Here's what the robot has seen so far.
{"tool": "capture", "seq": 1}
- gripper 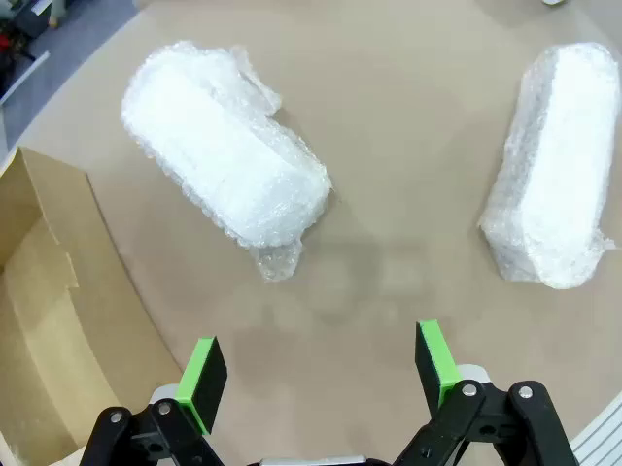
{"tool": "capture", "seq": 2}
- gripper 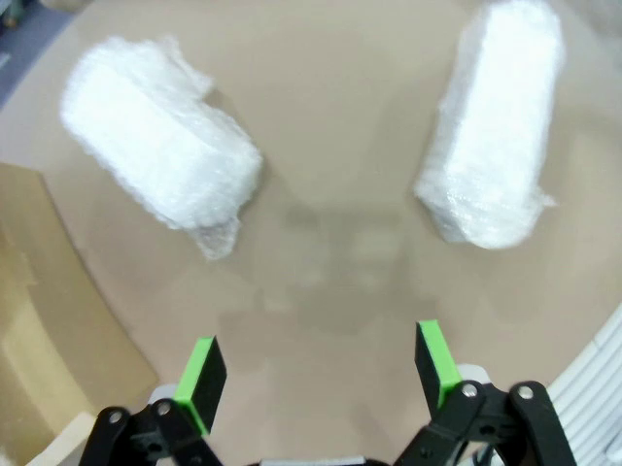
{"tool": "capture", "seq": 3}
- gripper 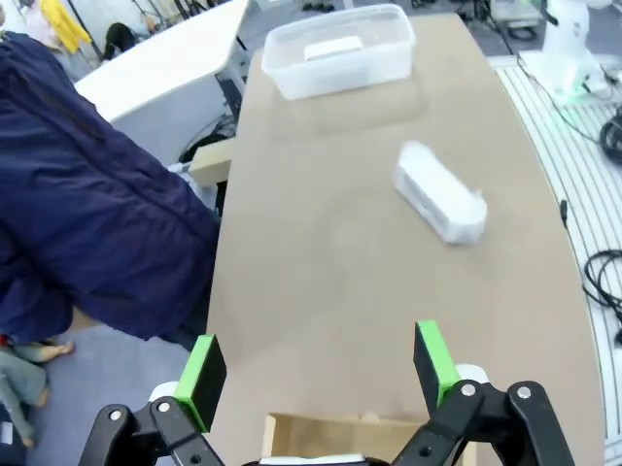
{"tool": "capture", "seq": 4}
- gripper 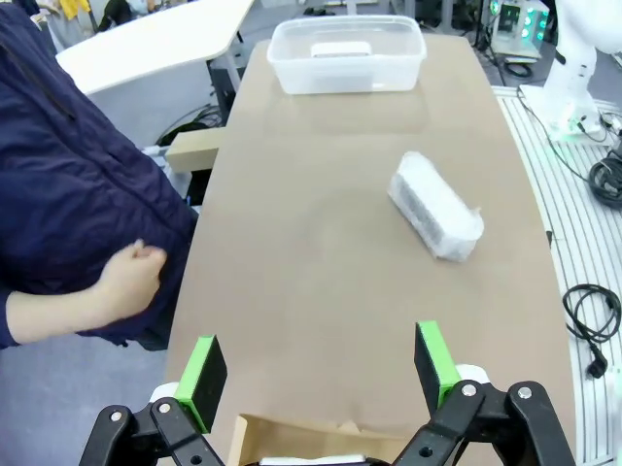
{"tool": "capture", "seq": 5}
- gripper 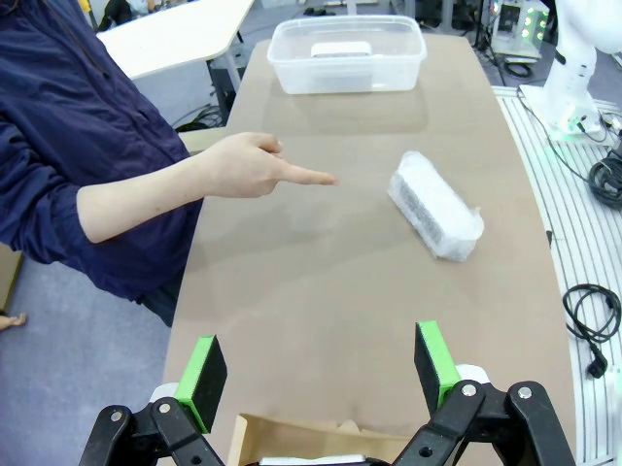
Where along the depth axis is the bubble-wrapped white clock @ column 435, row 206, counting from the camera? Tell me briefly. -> The depth is 468 mm.
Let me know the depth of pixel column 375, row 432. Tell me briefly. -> 399 mm.
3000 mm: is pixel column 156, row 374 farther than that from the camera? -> Nope
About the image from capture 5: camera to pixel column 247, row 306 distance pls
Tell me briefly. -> 509 mm, roughly.
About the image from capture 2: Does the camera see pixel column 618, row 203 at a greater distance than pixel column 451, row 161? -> Yep
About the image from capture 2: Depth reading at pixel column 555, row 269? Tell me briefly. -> Maybe 235 mm.
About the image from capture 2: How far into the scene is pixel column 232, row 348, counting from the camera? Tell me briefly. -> 256 mm from the camera.
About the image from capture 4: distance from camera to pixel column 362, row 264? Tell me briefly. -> Looks like 521 mm.
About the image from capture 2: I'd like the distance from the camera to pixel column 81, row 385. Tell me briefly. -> Somewhere near 179 mm.
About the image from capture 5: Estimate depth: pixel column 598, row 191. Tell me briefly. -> Estimated at 654 mm.
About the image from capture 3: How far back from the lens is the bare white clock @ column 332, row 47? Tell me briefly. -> It's roughly 720 mm from the lens.
